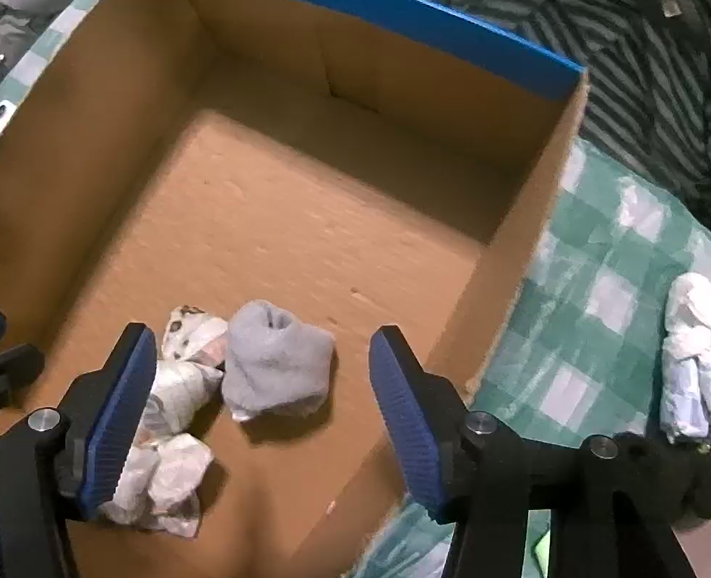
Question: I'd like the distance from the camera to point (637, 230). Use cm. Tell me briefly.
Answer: The distance from the camera to point (637, 230) is 23.7 cm.

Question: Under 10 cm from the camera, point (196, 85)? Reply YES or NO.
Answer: NO

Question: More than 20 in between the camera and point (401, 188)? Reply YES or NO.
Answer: NO

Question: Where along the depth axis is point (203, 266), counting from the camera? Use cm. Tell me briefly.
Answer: Seen from the camera, point (203, 266) lies at a depth of 25.1 cm.

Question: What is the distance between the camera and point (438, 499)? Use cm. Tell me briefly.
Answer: The distance from the camera to point (438, 499) is 7.5 cm.

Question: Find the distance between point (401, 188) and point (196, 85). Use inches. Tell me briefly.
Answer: distance from point (401, 188) to point (196, 85) is roughly 6.1 in

